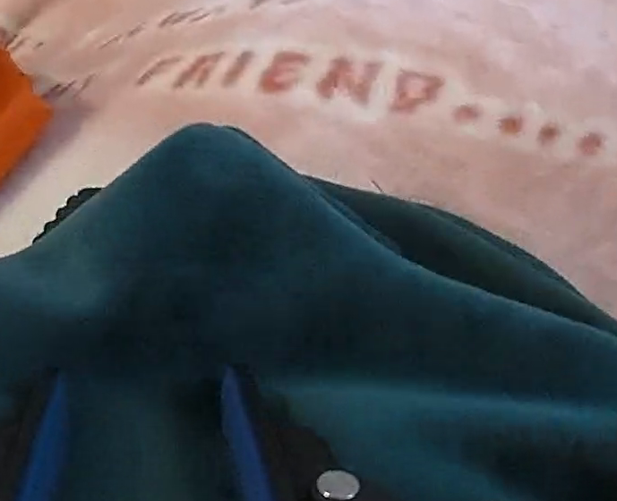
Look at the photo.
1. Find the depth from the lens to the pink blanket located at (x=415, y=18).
I'd estimate 28 cm.
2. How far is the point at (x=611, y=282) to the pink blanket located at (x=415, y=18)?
Estimated: 17 cm.
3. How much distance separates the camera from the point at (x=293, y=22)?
That's 28 cm.
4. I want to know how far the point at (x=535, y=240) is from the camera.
Depth: 20 cm.
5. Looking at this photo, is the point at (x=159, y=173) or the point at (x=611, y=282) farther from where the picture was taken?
The point at (x=611, y=282).
